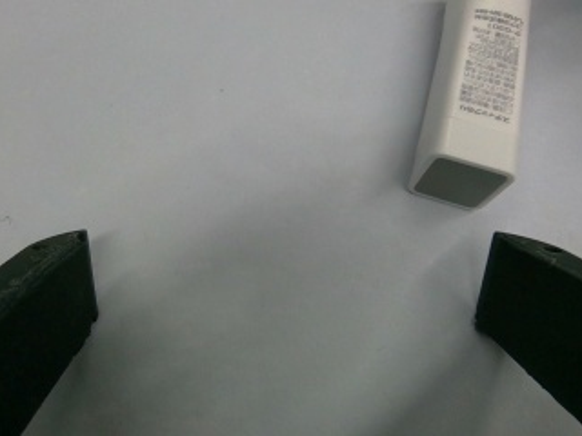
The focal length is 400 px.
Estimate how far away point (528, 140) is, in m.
0.121
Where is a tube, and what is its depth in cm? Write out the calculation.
Position in the image: (477, 100)
Edge pixels: (429, 89), (518, 108)
Apparent size = √((518 − 429)² + (108 − 89)²) = 91 px
True size ≈ 2.3 cm
Depth = focal length × true size / apparent size = 400 × 2.3 / 91 = 10.1 cm
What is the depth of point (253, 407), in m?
0.092
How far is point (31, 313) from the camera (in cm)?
6.5
